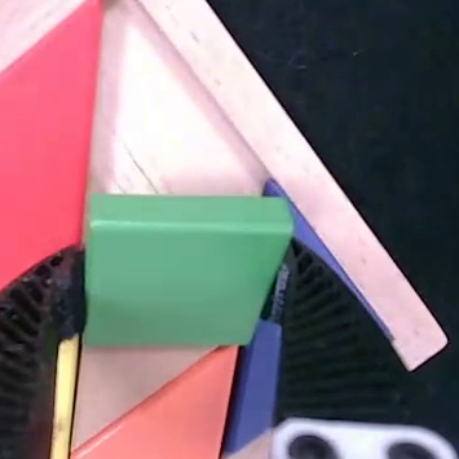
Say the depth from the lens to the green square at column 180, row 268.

117 mm

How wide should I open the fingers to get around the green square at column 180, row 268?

38 mm

